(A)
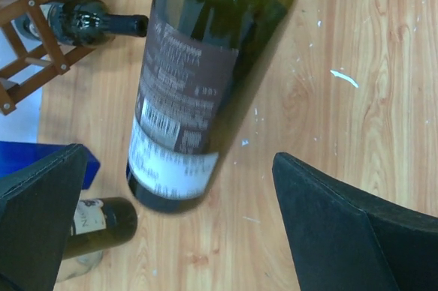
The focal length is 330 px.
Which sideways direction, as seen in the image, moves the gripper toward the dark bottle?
left
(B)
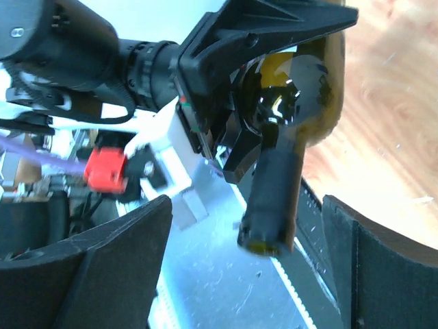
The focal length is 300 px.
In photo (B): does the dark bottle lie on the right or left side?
right
